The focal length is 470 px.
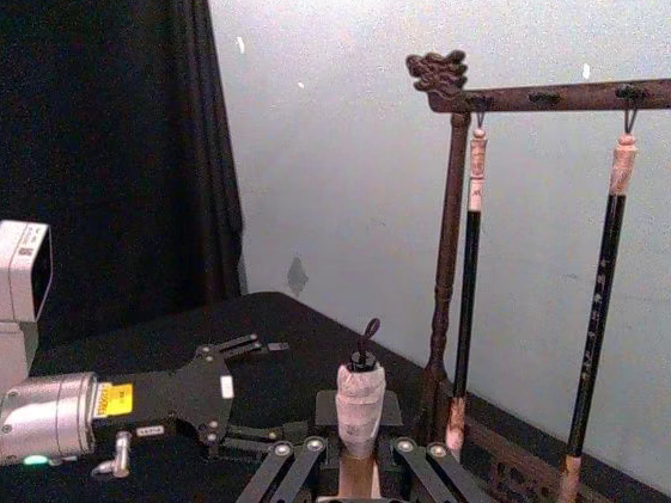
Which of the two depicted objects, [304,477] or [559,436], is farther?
[559,436]

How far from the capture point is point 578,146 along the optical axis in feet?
1.38

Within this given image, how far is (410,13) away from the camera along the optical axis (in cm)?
53.4

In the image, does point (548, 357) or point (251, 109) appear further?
point (251, 109)

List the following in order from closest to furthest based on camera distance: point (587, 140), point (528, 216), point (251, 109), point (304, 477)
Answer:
1. point (304, 477)
2. point (587, 140)
3. point (528, 216)
4. point (251, 109)

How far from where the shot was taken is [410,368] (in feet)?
2.12

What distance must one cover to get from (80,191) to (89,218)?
0.05m

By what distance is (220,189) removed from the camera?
0.95 m

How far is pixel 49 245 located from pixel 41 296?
29 millimetres

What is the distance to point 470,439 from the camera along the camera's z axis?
0.35 metres

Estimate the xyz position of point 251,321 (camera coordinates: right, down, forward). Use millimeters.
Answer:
(-141, 119, 793)

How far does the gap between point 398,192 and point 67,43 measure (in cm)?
62.3

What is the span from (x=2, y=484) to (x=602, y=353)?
23.84 inches

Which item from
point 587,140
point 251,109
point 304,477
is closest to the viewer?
point 304,477

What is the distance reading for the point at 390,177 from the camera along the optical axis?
617 mm

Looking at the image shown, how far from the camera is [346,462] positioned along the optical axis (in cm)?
14.0

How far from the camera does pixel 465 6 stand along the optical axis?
1.567 ft

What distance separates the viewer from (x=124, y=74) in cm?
85.0

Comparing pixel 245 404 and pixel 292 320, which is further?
pixel 292 320

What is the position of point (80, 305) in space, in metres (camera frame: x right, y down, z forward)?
(-0.475, 0.101, 0.871)

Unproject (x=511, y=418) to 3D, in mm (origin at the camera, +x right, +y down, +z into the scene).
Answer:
(198, 189, 526)

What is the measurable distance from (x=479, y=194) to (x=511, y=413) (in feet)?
1.14
